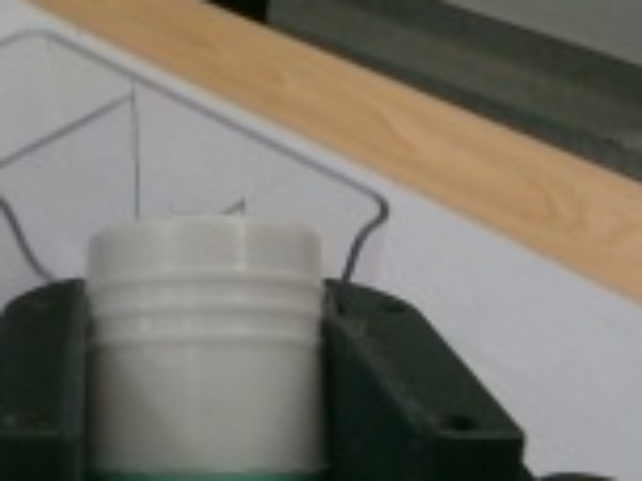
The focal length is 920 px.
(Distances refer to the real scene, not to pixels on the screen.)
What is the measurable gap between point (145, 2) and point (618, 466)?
0.389m

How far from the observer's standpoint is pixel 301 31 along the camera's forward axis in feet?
6.238

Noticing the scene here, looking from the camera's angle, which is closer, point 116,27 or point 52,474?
point 52,474

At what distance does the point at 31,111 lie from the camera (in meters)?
0.267

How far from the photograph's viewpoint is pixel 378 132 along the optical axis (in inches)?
18.11

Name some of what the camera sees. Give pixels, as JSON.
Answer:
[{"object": "white cap", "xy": [204, 356]}, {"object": "clear divided organiser", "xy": [116, 200]}]

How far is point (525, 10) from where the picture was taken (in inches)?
71.50

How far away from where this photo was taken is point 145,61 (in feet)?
1.635

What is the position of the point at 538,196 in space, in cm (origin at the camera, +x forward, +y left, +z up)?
(43.0, -9.0, 1.8)

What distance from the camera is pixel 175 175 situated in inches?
10.12

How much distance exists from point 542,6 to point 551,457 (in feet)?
5.288

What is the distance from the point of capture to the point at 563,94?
70.10 inches

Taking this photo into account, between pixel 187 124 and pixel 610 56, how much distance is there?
162.6 centimetres

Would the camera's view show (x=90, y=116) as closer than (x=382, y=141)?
Yes

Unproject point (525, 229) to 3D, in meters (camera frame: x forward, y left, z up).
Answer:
(0.412, -0.082, 0.003)

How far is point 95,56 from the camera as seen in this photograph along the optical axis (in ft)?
0.841

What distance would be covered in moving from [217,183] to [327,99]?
0.243m
